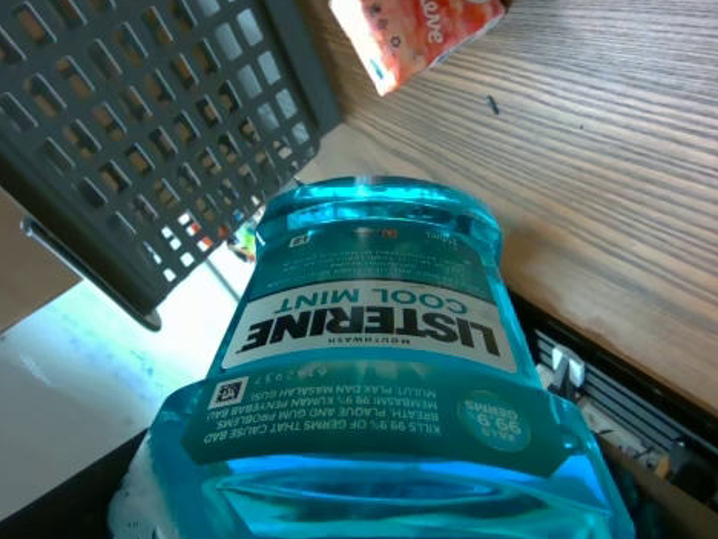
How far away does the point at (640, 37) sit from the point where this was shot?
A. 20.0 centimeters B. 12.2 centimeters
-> A
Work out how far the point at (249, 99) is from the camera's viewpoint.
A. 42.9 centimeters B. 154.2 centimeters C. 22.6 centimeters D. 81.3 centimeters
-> A
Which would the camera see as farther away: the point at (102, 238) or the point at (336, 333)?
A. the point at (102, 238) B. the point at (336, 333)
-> A
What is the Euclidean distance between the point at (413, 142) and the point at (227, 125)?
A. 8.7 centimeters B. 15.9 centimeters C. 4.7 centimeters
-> B
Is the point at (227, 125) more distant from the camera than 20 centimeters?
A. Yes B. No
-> A
